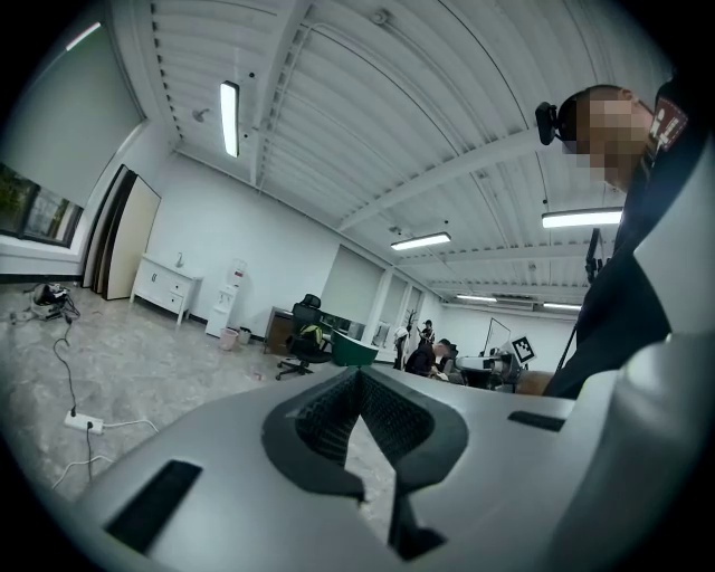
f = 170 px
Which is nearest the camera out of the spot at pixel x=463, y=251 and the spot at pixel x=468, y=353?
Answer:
the spot at pixel x=463, y=251
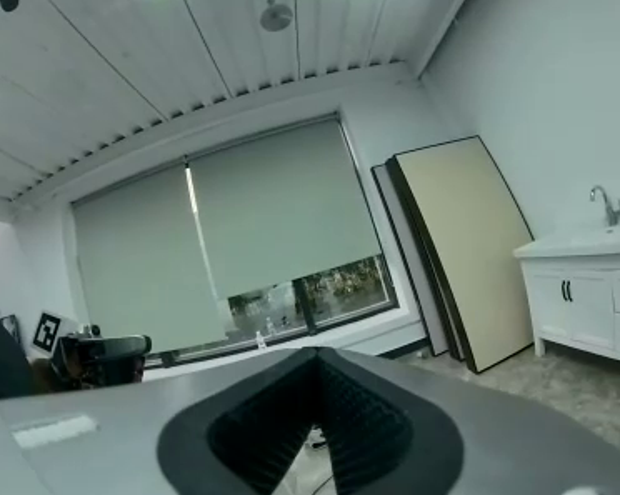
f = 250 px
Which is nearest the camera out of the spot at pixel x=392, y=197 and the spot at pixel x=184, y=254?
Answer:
the spot at pixel x=392, y=197
